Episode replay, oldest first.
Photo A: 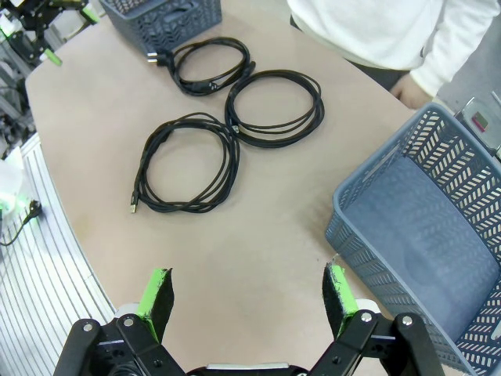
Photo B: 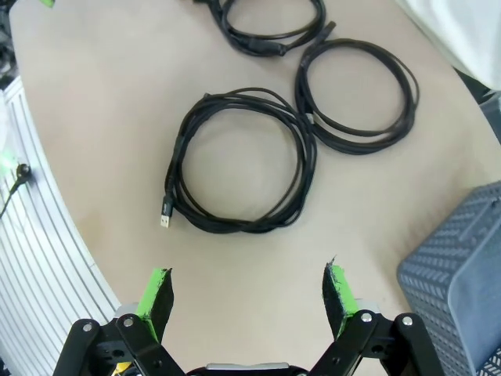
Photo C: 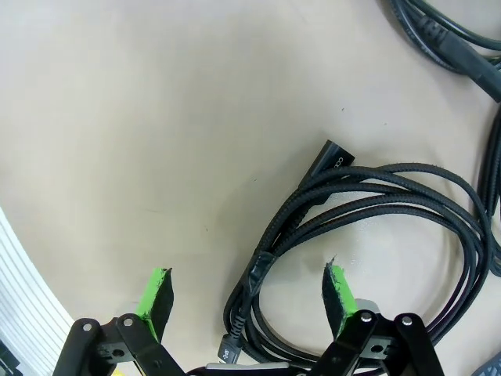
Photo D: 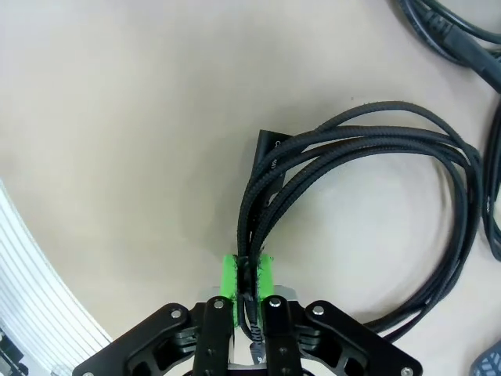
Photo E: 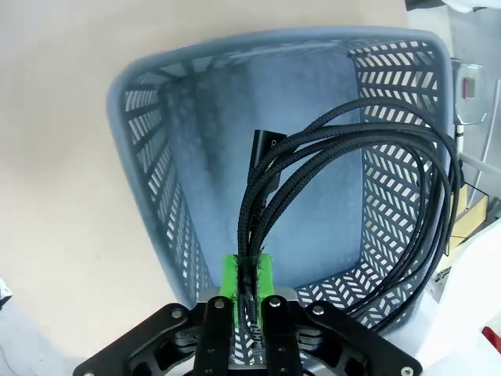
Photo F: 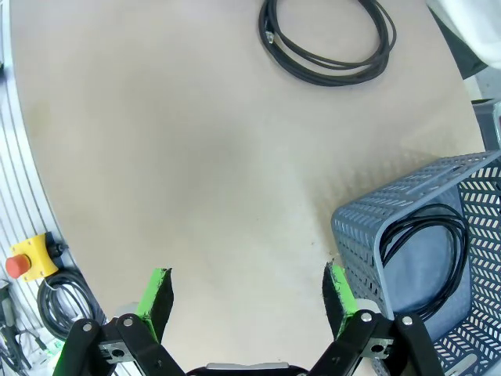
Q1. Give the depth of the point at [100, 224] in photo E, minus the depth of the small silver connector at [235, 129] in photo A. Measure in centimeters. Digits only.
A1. -17.2

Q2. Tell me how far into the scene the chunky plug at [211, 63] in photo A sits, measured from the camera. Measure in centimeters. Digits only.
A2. 52.5

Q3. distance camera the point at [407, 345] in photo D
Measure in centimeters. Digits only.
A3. 19.7

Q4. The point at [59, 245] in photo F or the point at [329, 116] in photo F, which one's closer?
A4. point at [329, 116] in photo F

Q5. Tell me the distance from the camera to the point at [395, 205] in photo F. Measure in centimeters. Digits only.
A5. 22.5

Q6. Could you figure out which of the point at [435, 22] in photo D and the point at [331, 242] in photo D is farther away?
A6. point at [331, 242] in photo D

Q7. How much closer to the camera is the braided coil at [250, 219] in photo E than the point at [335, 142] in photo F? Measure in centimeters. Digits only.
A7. 17.3

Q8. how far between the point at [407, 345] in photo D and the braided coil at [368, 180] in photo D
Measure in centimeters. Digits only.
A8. 16.2

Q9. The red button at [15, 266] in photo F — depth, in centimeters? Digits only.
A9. 34.1

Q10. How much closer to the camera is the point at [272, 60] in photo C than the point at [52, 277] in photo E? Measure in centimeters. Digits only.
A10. 15.4

